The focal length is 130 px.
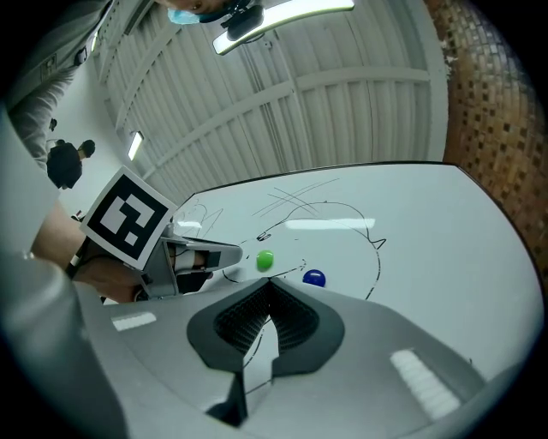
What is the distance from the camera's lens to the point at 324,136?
4.141ft

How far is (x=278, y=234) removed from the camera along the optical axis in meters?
0.248

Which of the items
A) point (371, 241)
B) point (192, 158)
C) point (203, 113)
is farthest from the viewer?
point (192, 158)

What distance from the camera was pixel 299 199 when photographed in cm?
31.2

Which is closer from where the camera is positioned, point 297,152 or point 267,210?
point 267,210

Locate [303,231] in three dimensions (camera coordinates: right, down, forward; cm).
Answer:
(5.6, 3.2, 23.2)

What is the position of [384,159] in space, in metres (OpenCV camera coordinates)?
(1.299, -0.638, 1.172)

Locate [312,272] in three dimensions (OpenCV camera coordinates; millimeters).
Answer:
(53, 77, 159)

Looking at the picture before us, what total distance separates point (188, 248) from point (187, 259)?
0.014 m

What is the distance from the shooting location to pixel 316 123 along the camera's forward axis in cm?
119.2

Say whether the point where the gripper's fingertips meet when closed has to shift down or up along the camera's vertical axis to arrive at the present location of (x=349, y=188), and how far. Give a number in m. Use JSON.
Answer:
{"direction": "up", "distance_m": 0.115}

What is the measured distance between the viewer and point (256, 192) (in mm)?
425

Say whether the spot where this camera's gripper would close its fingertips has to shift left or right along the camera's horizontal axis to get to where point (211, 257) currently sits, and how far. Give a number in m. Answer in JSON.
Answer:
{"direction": "left", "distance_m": 0.069}

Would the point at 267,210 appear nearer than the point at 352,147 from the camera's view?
Yes

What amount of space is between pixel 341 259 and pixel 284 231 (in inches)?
4.48

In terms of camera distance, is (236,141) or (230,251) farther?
(236,141)

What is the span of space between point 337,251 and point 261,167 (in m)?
1.767

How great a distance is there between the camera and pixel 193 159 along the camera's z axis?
198.6 cm

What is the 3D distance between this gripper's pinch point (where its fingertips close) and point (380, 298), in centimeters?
14.1

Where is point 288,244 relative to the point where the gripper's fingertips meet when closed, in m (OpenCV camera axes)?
(0.035, 0.000, 0.114)

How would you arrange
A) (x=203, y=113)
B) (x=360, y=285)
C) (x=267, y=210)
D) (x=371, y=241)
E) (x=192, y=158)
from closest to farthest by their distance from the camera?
(x=360, y=285), (x=371, y=241), (x=267, y=210), (x=203, y=113), (x=192, y=158)

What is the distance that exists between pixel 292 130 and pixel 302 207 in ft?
4.623

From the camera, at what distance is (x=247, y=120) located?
136.5 cm

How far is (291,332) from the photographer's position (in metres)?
0.073

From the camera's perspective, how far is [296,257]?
0.197 meters

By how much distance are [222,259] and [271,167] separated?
1719mm

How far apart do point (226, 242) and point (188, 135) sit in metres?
2.290
